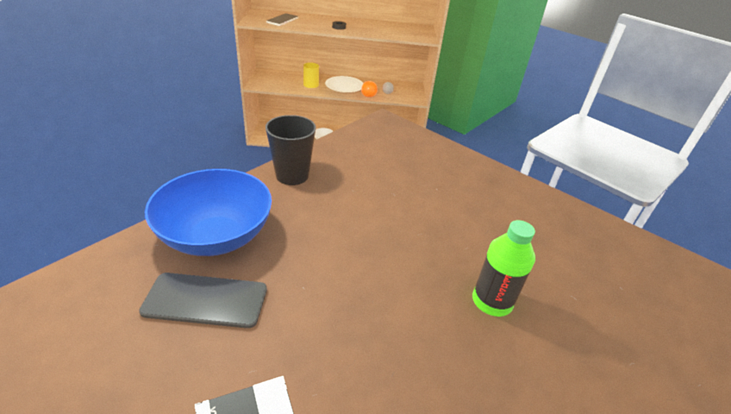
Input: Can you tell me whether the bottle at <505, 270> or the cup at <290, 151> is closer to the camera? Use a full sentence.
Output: Of the bottle at <505, 270> and the cup at <290, 151>, the camera is closer to the bottle.
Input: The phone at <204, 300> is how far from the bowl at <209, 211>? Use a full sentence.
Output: The distance of the bowl at <209, 211> from the phone at <204, 300> is about 7.2 inches.
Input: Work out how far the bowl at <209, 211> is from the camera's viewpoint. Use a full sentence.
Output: Seen from the camera, the bowl at <209, 211> lies at a depth of 27.9 inches.
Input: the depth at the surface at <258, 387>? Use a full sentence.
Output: The distance from the camera to the surface at <258, 387> is 14.6 inches.
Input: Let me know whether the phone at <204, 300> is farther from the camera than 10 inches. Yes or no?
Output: yes
